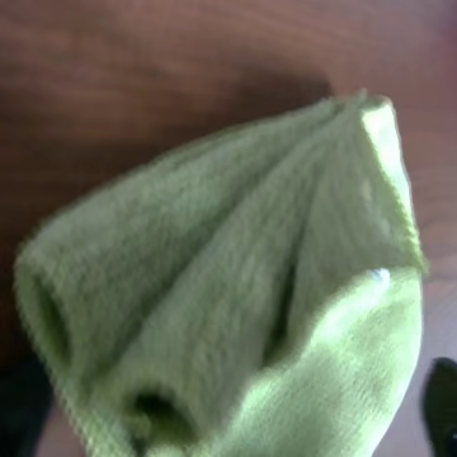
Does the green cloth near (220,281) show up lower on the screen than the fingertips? No
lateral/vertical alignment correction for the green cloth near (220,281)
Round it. Left by 0 cm; up by 3 cm
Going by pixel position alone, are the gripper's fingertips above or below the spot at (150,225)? Below
